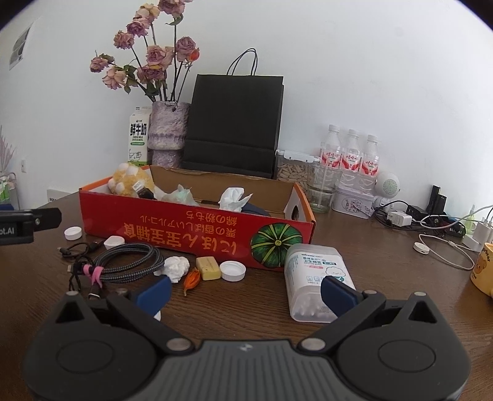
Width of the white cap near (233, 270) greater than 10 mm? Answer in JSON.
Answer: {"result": true}
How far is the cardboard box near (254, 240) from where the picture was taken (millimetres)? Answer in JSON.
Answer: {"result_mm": 260}
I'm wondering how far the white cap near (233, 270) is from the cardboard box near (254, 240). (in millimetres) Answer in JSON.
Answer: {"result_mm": 42}
